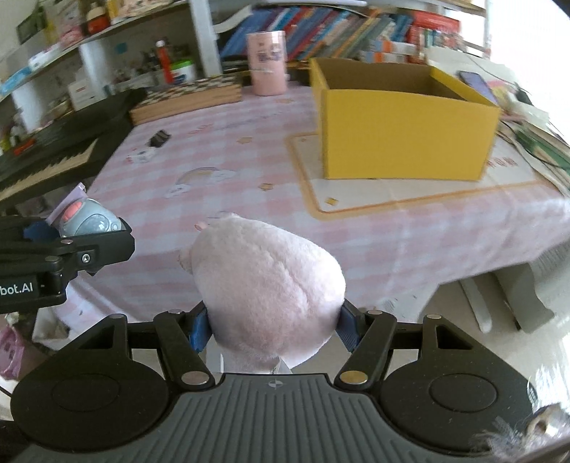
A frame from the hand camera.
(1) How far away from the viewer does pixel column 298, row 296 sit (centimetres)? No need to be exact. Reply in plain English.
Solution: It's about 10 centimetres away.
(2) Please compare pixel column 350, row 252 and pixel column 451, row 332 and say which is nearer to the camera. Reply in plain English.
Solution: Pixel column 451, row 332 is the nearer one.
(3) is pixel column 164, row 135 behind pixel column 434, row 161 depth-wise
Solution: Yep.
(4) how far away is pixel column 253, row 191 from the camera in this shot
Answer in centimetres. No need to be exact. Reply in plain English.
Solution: Roughly 33 centimetres from the viewpoint.
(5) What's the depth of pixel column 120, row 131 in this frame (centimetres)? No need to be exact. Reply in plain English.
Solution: 52 centimetres, roughly.
